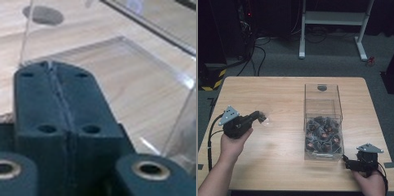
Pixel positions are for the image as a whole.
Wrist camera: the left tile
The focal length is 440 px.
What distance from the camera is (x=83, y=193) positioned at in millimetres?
85

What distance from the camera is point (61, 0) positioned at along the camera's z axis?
0.349 m

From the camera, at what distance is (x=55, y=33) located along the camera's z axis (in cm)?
36.5

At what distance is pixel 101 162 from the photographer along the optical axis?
85 mm

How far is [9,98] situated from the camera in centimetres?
37.5

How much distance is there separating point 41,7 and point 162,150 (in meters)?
0.152

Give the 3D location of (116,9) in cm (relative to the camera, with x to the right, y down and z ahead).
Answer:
(1.2, -6.2, 31.3)

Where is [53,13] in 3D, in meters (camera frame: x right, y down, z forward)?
(-0.037, -0.070, 0.359)

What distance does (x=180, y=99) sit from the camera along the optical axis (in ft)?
0.980

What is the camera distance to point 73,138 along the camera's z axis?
0.275ft

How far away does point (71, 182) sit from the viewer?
0.277 ft

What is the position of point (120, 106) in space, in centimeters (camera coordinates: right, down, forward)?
(1.5, 0.6, 33.6)

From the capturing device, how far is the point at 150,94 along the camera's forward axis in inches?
12.36

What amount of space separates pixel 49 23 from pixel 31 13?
24 mm
